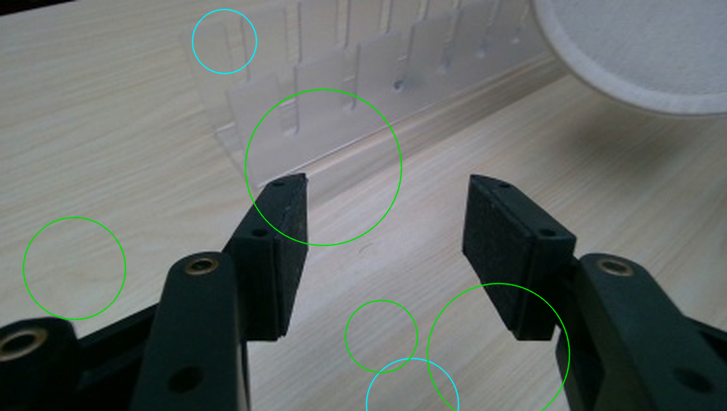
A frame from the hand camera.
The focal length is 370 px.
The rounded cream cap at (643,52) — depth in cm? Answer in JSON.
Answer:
{"value_cm": 19.2}
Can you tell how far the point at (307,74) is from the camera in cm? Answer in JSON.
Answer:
{"value_cm": 18.8}
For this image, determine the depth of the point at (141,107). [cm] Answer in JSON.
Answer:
{"value_cm": 27.0}
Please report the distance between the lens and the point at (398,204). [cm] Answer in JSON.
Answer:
{"value_cm": 21.6}
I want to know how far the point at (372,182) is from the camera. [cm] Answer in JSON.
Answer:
{"value_cm": 22.7}
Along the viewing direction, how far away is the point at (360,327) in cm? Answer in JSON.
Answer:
{"value_cm": 17.0}
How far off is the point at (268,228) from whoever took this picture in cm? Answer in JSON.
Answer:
{"value_cm": 7.9}
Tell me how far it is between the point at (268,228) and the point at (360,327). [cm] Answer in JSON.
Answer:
{"value_cm": 10.7}
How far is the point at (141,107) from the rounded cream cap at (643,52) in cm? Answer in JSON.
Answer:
{"value_cm": 31.8}
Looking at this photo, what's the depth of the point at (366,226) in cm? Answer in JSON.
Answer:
{"value_cm": 20.6}
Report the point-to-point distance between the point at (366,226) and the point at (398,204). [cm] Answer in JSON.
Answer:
{"value_cm": 2.5}
